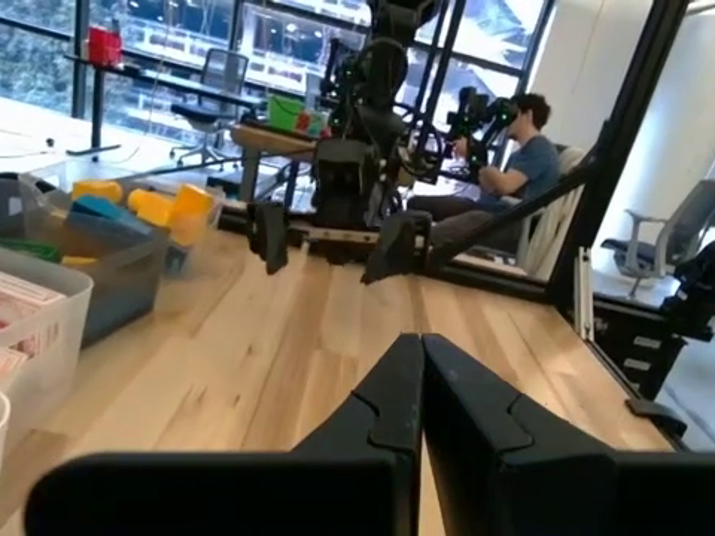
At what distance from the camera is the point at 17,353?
28.1 centimetres

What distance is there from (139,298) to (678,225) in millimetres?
3472

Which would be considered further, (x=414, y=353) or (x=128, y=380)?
(x=128, y=380)

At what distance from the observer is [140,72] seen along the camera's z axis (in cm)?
425.4

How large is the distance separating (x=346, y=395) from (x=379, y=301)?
0.23m

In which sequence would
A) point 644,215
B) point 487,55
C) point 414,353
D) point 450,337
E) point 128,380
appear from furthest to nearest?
point 487,55, point 644,215, point 450,337, point 128,380, point 414,353

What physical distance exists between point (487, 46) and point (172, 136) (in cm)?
288.2

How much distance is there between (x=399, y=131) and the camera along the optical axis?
50.3 cm

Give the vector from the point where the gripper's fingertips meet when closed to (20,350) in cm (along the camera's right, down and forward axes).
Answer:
(-20.8, 2.7, 17.3)

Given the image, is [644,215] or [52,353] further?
[644,215]

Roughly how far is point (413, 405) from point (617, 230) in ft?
13.17

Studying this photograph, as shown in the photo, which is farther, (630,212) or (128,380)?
(630,212)

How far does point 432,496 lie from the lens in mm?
331

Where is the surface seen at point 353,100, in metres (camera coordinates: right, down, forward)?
(-0.003, -0.179, 0.518)

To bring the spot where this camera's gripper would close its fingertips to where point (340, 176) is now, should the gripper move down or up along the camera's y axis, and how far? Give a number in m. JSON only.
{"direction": "up", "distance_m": 0.109}

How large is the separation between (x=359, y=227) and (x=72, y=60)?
497.7cm

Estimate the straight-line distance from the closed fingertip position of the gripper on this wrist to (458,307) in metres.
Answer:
0.58

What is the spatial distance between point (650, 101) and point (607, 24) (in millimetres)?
3886

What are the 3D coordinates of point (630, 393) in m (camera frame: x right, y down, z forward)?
(0.320, 0.148, 0.545)

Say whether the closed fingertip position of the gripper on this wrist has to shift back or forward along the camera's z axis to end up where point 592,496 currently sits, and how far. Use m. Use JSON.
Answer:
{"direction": "back", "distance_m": 0.072}

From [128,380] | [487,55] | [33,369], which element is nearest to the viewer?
[33,369]

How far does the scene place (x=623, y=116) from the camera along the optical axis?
680 mm

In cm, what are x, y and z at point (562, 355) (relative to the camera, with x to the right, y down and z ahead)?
(26.4, 11.2, 60.6)

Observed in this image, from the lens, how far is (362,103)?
1.702 ft

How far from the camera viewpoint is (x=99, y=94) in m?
4.40

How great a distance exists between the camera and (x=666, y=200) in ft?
11.61

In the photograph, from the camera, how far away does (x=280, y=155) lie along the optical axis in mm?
2025
